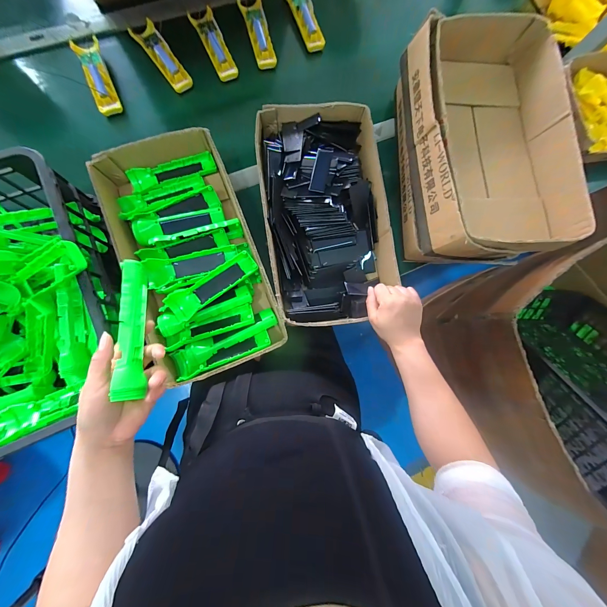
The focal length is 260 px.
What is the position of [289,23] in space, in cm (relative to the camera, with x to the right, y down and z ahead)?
(-3.1, -61.8, 56.9)

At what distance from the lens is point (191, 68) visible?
1.791 feet

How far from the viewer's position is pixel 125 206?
1.626 feet

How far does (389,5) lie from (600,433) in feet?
4.426

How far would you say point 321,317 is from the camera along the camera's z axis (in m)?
0.545

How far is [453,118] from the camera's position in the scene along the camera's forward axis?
515 mm

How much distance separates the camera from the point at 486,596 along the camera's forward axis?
0.509 ft

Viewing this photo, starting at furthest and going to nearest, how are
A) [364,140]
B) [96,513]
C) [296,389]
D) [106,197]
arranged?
[364,140] → [106,197] → [296,389] → [96,513]

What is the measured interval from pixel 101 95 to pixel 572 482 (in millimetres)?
1215

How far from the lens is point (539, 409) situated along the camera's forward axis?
504 mm

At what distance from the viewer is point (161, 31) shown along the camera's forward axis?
52.5cm

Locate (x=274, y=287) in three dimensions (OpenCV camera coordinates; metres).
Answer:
(-0.050, -0.028, 0.443)

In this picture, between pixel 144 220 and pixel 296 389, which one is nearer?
pixel 296 389

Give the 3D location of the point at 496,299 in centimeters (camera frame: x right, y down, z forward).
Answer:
(45.8, -0.9, 61.2)

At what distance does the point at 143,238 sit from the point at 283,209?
0.262m

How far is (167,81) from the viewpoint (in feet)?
1.782

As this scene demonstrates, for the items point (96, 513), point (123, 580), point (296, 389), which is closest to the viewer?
point (123, 580)

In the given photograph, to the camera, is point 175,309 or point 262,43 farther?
point 262,43

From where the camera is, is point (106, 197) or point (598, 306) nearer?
point (106, 197)

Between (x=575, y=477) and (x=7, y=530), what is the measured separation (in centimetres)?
188.9

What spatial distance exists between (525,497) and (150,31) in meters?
1.454

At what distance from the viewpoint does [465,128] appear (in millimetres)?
509

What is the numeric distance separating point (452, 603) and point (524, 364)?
1.671ft
